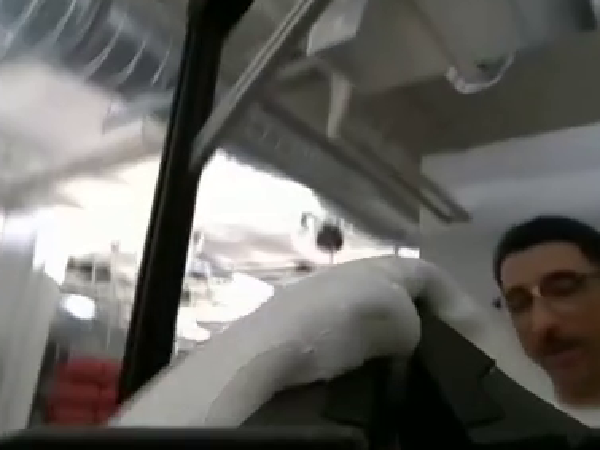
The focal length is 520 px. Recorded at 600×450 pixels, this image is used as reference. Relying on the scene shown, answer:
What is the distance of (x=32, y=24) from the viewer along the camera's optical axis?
69.87 inches

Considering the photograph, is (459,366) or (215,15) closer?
(459,366)

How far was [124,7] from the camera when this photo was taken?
1854 mm

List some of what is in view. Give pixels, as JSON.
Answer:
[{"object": "white garment", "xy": [304, 328]}, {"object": "person", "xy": [576, 320]}]

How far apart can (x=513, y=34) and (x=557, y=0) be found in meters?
0.16

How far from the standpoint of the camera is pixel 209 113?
519 millimetres

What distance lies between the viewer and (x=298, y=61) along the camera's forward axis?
2142mm

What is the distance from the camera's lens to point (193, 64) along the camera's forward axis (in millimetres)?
530

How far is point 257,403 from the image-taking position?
6.9 centimetres

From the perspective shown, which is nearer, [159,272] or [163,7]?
[159,272]

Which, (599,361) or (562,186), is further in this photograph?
(562,186)

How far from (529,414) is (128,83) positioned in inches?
82.66

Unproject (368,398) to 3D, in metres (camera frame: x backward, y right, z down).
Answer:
(-0.064, 0.009, 0.022)

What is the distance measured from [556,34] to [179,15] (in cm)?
133.5

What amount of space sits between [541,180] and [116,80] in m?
2.32

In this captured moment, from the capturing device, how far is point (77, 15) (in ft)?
5.85

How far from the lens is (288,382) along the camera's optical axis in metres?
0.07

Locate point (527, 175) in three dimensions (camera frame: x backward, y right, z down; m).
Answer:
(-2.967, 1.355, -0.293)
